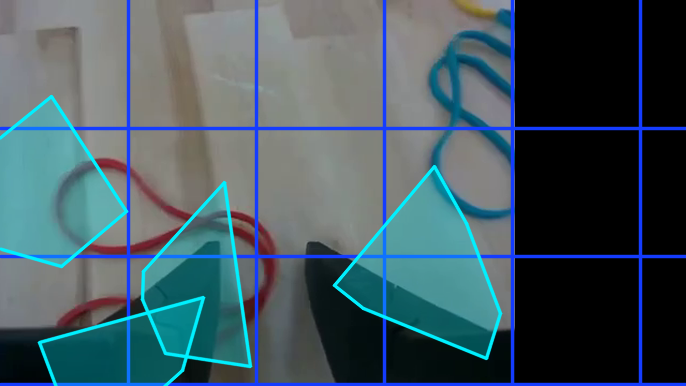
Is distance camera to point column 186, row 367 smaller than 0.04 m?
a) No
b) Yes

a)

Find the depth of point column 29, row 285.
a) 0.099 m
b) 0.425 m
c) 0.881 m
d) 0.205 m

a)

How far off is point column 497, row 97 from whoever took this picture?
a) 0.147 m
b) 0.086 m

a)

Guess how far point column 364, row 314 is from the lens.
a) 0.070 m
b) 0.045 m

a)

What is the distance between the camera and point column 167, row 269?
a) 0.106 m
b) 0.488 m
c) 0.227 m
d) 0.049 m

a)

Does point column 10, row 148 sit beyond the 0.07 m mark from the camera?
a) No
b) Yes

b)

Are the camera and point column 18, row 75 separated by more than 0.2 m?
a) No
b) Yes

a)

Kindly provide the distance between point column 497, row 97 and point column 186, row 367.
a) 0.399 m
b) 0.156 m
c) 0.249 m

b)

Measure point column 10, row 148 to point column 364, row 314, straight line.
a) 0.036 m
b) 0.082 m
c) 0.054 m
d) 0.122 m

d)

